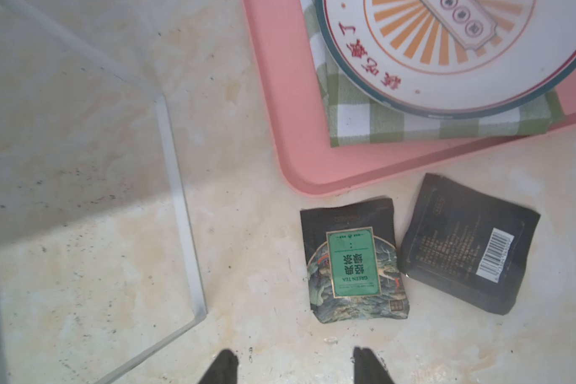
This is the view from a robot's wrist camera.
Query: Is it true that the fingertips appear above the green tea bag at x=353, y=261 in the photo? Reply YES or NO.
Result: NO
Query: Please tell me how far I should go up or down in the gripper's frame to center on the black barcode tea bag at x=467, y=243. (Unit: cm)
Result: down 3.8 cm
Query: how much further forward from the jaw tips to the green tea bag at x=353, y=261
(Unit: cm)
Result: 11.7 cm
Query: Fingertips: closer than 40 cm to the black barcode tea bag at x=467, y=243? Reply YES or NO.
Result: YES
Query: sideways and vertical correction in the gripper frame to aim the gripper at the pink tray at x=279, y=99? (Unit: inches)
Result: left 0.7 in, then up 1.8 in
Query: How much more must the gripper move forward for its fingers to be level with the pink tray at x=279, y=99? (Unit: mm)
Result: 192 mm
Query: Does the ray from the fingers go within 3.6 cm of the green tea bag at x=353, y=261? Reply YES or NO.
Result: NO
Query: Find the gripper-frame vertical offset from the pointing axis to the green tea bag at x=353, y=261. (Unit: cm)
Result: down 5.8 cm
